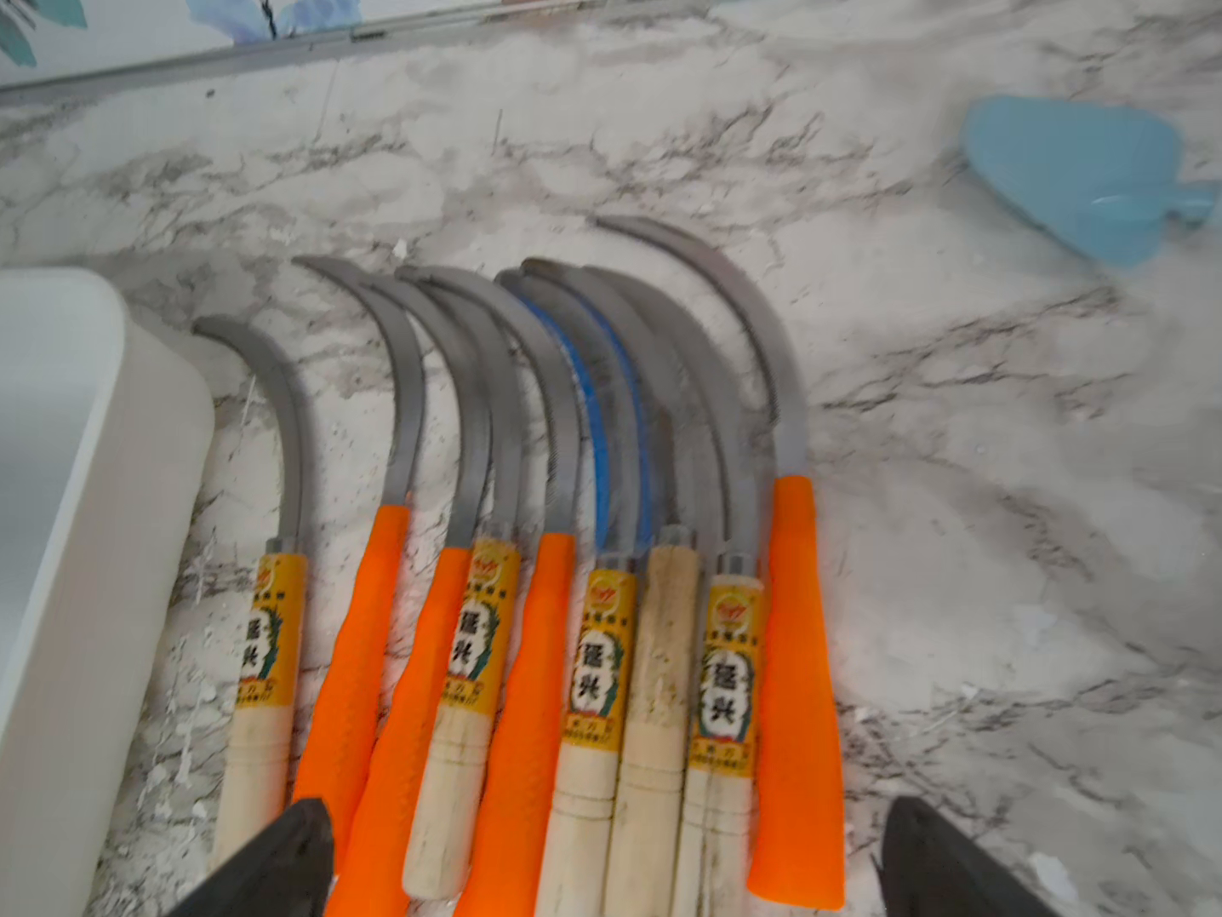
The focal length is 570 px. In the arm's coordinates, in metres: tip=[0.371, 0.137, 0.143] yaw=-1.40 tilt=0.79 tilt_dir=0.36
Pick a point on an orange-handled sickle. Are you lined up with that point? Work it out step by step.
Orange-handled sickle: pixel (800, 860)
Going straight down, the gripper lands at: (651, 765)
Offset right in the image ≈ 0.047 m
Offset up in the image ≈ -0.026 m
Image right, in the arm's axes = (cos(yaw), sin(yaw)) = (cos(-1.40), sin(-1.40)) = (0.170, -0.985)
Image up, in the arm's axes = (-sin(yaw), cos(yaw)) = (0.985, 0.170)
Move = offset right · image right + offset up · image up = 0.047 · (0.170, -0.985) + (-0.026) · (0.985, 0.170) = (-0.018, -0.051) m
Goal = tip + move = (0.371, 0.137) + (-0.018, -0.051) = (0.353, 0.086) m
Distance to move = √((-0.018)² + (-0.051)²) = 0.054 m
Lined up (within 0.02 m)? 0.054 ≥ 0.02, so no
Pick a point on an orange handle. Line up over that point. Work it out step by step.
Orange handle: pixel (368, 902)
Going straight down, the gripper lands at: (651, 765)
Offset right in the image ≈ -0.108 m
Offset up in the image ≈ -0.048 m
Image right, in the arm's axes = (cos(yaw), sin(yaw)) = (cos(-1.40), sin(-1.40)) = (0.170, -0.985)
Image up, in the arm's axes = (-sin(yaw), cos(yaw)) = (0.985, 0.170)
Move = offset right · image right + offset up · image up = -0.108 · (0.170, -0.985) + (-0.048) · (0.985, 0.170) = (-0.066, 0.098) m
Goal = tip + move = (0.371, 0.137) + (-0.066, 0.098) = (0.305, 0.235) m
Distance to move = √((-0.066)² + 0.098²) = 0.118 m
Lined up before moving (within 0.02 m)? 0.118 ≥ 0.02, so no
